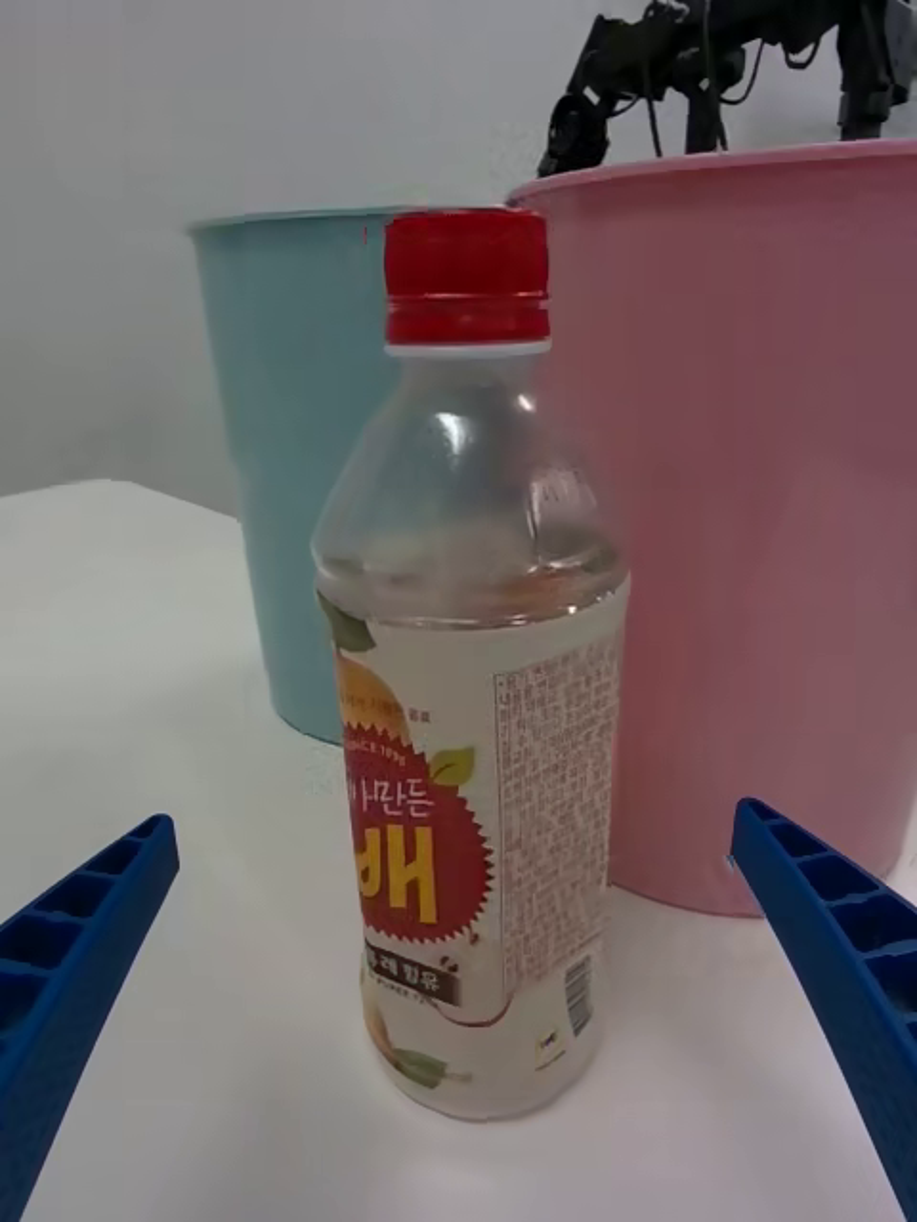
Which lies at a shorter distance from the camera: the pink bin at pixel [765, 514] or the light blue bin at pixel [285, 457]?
The pink bin
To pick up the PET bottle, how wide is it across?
5.9 cm
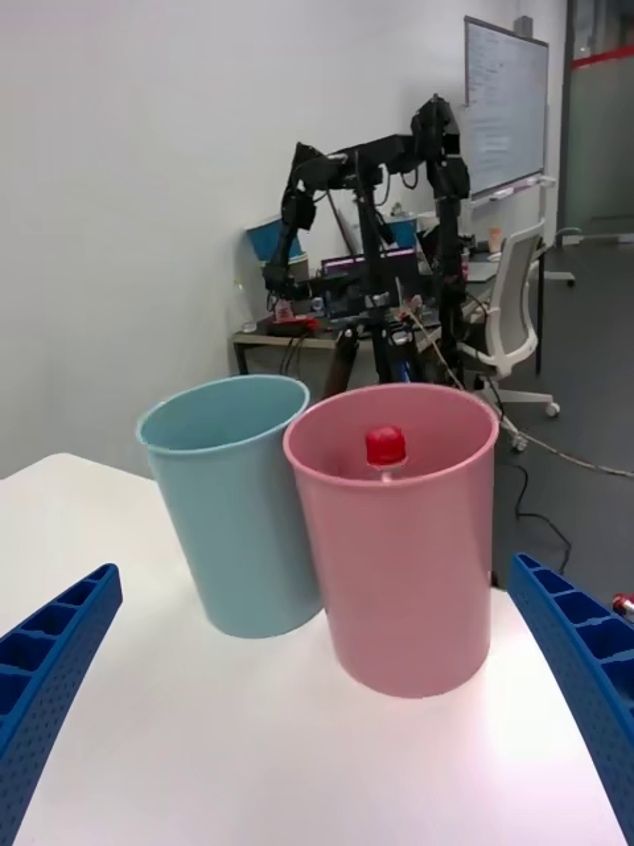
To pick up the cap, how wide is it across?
3.0 cm
